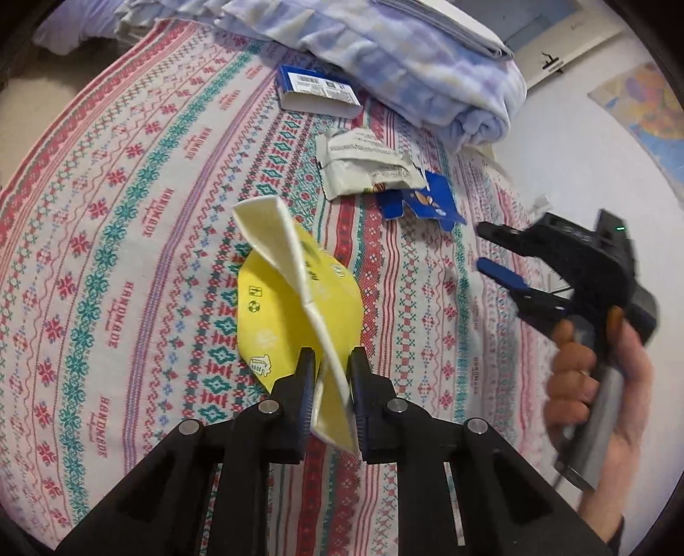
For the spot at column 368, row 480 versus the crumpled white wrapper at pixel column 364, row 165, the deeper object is the crumpled white wrapper at pixel column 364, row 165.
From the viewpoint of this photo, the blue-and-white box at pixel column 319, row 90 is 22.1 centimetres away.
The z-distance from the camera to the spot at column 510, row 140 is 126.7 centimetres.
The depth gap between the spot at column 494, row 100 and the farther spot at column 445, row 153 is 13.9 centimetres.
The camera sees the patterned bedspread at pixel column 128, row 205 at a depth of 13.4 centimetres.
